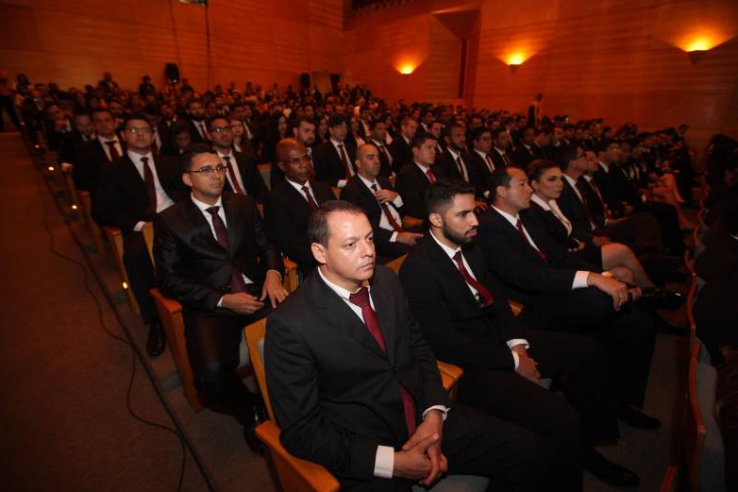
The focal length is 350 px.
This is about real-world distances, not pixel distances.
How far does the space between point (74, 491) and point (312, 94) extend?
15720mm

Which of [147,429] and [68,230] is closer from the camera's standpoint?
[147,429]

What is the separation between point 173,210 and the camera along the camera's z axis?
7.78 feet

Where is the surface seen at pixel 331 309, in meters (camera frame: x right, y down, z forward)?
(-0.16, 0.27, 1.46)

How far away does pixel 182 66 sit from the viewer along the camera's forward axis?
507 inches

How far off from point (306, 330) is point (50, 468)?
1799mm

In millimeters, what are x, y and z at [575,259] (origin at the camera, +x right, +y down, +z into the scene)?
(1750, 113, 2960)

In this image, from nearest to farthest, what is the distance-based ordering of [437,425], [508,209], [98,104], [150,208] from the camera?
[437,425] < [508,209] < [150,208] < [98,104]

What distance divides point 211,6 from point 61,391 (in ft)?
50.3

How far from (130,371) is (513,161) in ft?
22.3

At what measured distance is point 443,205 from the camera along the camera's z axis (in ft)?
6.86

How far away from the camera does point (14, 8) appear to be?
371 inches

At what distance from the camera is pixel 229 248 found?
97.1 inches

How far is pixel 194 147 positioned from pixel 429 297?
1881 mm

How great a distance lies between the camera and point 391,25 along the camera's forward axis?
16.5 m

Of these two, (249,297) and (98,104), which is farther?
(98,104)

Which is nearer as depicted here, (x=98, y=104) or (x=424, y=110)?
(x=98, y=104)

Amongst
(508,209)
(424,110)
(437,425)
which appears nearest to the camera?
(437,425)

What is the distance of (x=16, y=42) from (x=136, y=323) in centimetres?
1185

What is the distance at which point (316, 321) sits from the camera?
1.41 m

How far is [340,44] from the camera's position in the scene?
17932 mm

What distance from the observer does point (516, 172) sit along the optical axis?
264cm

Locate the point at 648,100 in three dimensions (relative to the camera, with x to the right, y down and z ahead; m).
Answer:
(8.24, -4.28, 10.29)
